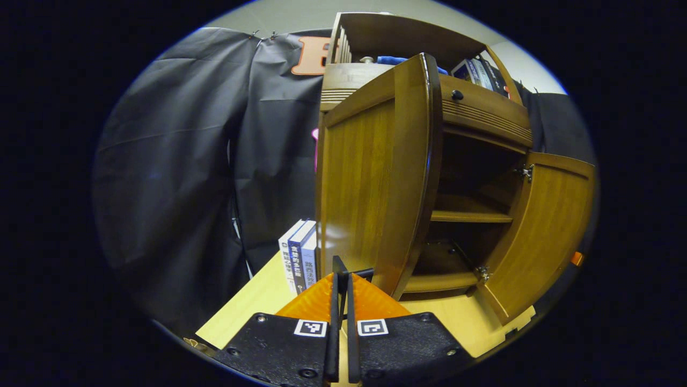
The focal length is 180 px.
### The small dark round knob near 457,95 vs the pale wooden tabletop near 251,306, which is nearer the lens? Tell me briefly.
It's the small dark round knob.

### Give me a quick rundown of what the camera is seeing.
A brown wooden cabinet stands with its doors swung open, showing empty shelves inside. A few books stand upright to its left, with more items on the top of the cabinet. Black fabric hangs behind, and the gripper's jaws are at the bottom of the view.

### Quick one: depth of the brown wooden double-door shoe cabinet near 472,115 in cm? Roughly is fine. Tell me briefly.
I'd say 24 cm.

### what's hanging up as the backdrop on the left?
black fabric sheeting

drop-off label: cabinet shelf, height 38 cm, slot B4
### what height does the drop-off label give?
38 cm

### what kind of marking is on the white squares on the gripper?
black-and-white fiducial tag patterns

